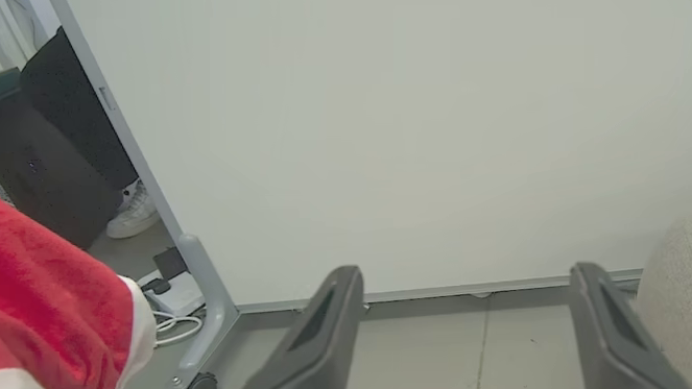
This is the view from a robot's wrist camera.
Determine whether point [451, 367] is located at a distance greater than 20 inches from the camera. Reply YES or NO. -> YES.
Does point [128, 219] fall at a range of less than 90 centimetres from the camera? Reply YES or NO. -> NO.
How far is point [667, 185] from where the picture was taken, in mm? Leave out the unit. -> 700
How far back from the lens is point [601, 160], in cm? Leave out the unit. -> 71.3
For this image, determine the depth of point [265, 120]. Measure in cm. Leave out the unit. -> 83.2
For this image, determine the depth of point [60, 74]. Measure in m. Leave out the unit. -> 1.575
